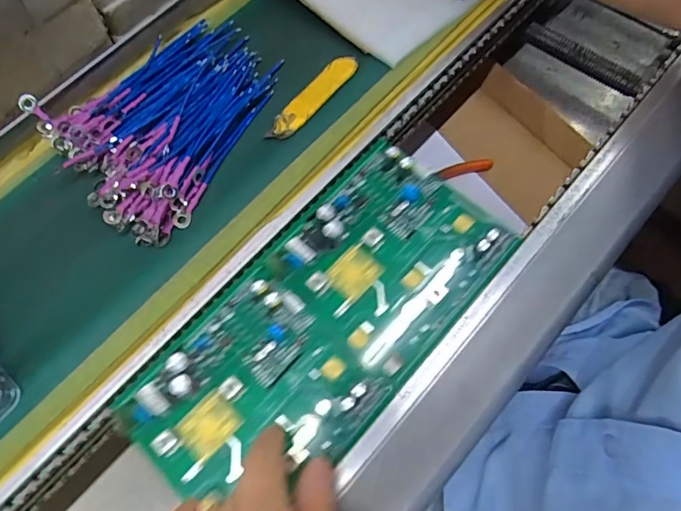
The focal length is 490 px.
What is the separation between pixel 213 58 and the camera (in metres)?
0.378

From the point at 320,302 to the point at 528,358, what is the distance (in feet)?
0.414

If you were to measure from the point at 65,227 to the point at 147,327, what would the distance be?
0.107 m

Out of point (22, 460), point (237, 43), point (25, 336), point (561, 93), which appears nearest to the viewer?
point (22, 460)

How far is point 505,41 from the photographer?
461 millimetres

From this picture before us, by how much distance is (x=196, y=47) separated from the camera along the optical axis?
1.267 feet

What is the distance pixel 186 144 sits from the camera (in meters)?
0.336

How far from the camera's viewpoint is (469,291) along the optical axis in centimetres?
32.3

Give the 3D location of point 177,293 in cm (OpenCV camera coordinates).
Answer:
(-10.8, 2.5, 31.5)

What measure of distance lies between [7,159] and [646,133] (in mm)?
472

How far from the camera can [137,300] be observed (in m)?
0.316

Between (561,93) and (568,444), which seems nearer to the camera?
(568,444)

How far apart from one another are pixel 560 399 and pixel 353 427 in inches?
7.33

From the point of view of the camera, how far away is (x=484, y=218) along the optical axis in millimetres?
346

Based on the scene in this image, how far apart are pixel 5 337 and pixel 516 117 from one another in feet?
1.557

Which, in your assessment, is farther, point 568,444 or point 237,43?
point 237,43

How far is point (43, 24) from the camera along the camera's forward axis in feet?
1.304

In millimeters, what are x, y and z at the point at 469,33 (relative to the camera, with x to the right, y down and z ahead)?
(104, -182, 395)

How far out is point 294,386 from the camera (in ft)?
1.009

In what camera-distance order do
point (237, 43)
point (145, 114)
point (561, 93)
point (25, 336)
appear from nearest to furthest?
point (25, 336)
point (145, 114)
point (237, 43)
point (561, 93)

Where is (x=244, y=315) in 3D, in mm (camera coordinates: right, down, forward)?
(-64, 39, 320)

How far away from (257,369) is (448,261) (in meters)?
0.143

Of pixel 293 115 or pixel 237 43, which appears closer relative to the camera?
pixel 293 115
